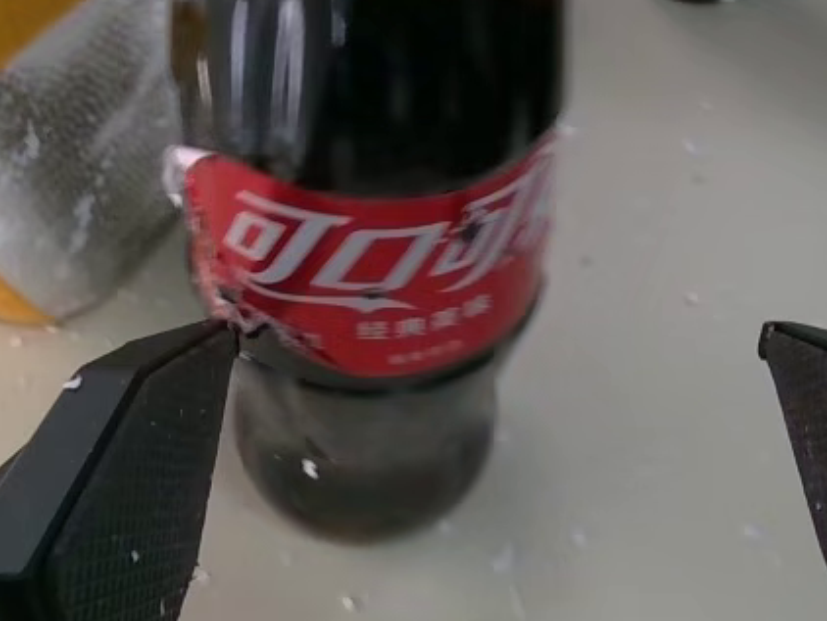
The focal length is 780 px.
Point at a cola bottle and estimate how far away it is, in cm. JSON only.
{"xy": [367, 53], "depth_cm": 8.3}
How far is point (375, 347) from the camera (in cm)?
10.5
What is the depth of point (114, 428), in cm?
6.9
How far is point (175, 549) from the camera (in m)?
0.079
